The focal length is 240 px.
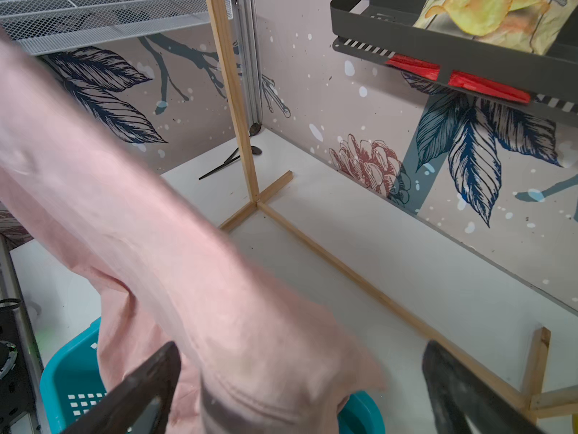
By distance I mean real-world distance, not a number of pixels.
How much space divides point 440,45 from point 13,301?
791mm

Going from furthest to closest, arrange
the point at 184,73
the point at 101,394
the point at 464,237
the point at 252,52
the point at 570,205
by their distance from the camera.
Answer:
the point at 252,52
the point at 184,73
the point at 464,237
the point at 570,205
the point at 101,394

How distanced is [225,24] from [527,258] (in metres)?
0.701

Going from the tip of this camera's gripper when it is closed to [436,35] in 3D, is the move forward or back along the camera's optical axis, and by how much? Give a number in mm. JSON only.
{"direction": "forward", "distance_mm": 190}

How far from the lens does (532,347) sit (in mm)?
405

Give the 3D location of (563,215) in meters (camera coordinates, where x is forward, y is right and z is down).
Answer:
(0.425, 0.505, -0.003)

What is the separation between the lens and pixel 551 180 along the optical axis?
0.414 meters

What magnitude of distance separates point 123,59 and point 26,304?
20.25 inches

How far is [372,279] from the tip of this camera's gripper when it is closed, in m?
0.438

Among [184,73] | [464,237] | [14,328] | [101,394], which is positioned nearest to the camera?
[101,394]

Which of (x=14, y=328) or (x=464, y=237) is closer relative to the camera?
(x=14, y=328)

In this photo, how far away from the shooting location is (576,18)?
10.71 inches

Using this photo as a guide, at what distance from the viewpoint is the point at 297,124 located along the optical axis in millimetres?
796

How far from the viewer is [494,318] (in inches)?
17.23

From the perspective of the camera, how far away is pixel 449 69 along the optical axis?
300 millimetres

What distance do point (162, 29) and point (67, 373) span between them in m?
0.589

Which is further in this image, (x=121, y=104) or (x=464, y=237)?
(x=121, y=104)

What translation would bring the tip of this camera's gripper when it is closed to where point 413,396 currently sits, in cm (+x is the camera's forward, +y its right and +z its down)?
(27.5, 18.8, 20.9)

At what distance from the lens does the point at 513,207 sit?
1.555 ft

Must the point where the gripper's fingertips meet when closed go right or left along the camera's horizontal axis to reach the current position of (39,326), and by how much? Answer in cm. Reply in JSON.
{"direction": "left", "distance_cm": 44.7}

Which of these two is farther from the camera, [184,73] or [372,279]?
[184,73]

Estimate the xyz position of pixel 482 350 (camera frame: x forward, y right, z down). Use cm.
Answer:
(40.5, 33.3, 21.4)

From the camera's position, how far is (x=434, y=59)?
304 millimetres

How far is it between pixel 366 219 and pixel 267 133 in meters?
0.450

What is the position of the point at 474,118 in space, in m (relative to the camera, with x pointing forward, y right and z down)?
(0.453, 0.359, -0.177)

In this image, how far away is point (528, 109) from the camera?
27.1 centimetres

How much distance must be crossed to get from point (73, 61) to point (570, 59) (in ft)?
2.766
